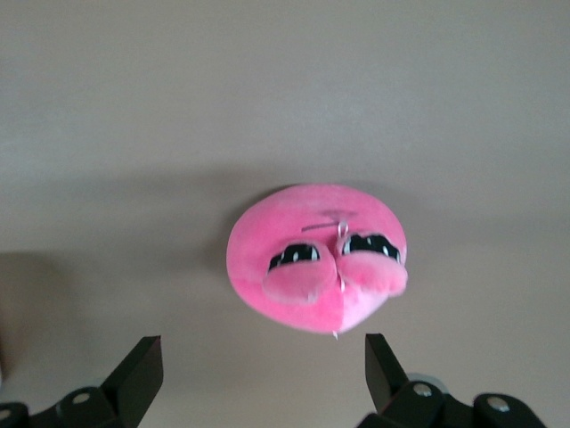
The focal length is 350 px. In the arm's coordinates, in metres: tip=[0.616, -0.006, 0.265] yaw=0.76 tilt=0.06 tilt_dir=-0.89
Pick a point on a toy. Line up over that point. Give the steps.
Toy: pixel (316, 259)
Spot straight below the gripper: (272, 268)
Error right in the image ≈ 0.034 m
Error up in the image ≈ 0.009 m
Image right, in the arm's axes = (cos(yaw), sin(yaw)) = (cos(0.76), sin(0.76)) = (0.725, 0.689)
Image up, in the arm's axes = (-sin(yaw), cos(yaw)) = (-0.689, 0.725)
Move = error right × image right + error up × image up = 0.034 × (0.725, 0.689) + 0.009 × (-0.689, 0.725) = (0.018, 0.030) m
Target = tip + move = (0.616, -0.006) + (0.018, 0.030) = (0.634, 0.024) m
Length of the move = √(0.018² + 0.030²) = 0.035 m
Lined up already (within 0.02 m)? 0.035 ≥ 0.02, so no
